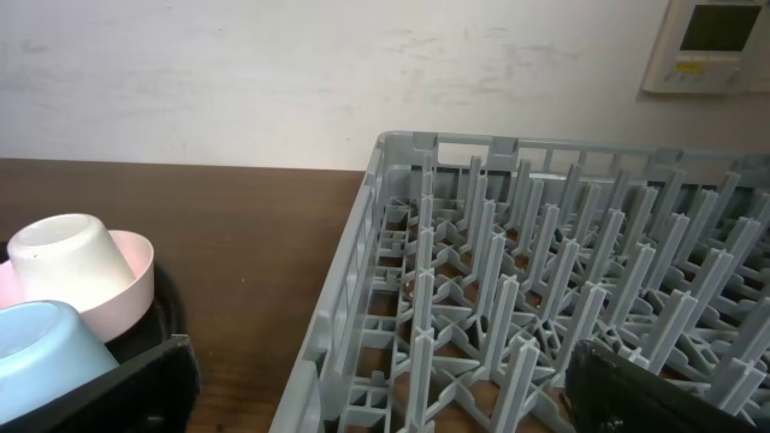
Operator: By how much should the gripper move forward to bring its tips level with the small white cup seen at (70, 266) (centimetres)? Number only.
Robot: 16.4
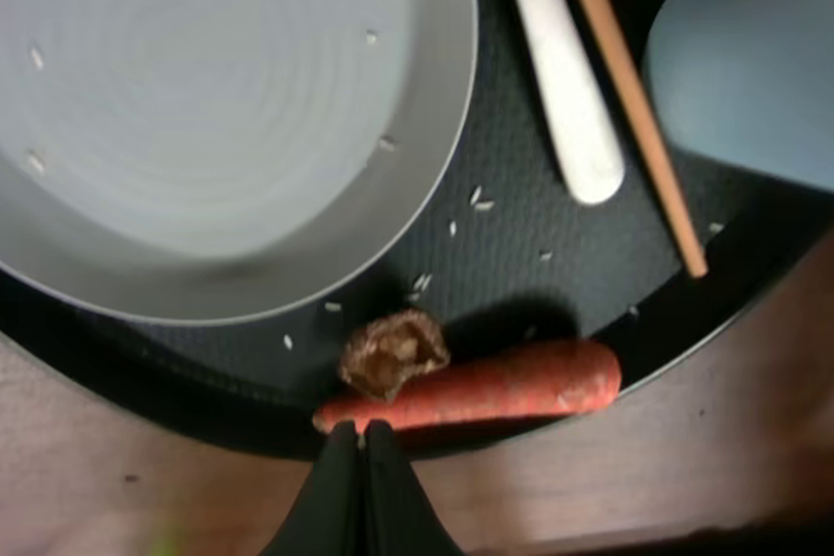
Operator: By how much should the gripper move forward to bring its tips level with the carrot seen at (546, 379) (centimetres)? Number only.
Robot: 10.5
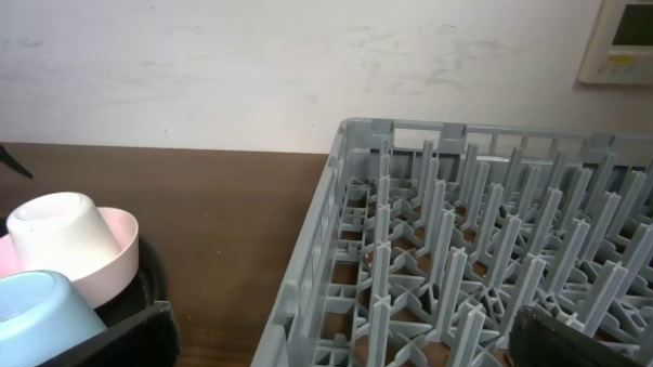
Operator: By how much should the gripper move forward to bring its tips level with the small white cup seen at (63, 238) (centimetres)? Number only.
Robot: 16.4
